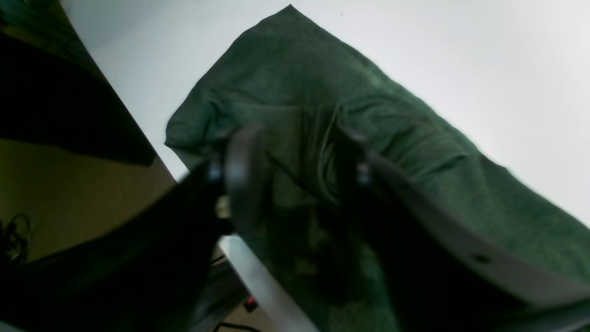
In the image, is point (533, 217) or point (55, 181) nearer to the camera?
point (533, 217)

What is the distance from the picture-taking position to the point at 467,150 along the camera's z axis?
0.629ft

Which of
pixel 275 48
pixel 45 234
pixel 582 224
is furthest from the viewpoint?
pixel 45 234

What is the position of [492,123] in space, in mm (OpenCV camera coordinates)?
(154, -34, 196)

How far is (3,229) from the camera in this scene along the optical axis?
1.442 m

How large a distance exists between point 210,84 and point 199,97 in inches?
0.70

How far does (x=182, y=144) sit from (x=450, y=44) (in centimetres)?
26.2

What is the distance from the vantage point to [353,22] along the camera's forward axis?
23.5cm

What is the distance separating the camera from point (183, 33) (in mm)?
286

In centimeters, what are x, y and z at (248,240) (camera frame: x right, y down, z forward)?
(-4.2, 6.6, 22.7)

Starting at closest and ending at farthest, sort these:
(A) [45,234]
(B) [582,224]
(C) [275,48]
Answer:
(B) [582,224] < (C) [275,48] < (A) [45,234]

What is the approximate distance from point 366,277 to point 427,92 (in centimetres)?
15.6

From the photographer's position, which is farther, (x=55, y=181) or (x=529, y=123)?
(x=55, y=181)

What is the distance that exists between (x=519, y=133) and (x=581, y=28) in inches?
3.74

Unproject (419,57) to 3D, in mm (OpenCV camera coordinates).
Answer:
(107, -94, 217)

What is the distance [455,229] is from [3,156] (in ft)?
7.673

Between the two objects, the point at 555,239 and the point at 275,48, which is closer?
the point at 555,239

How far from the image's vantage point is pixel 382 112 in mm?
208

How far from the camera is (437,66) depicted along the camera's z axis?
212 mm

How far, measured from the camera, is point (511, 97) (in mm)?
195

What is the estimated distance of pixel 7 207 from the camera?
4.787 ft

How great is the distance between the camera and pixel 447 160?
0.188 metres

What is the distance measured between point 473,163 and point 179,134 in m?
0.259
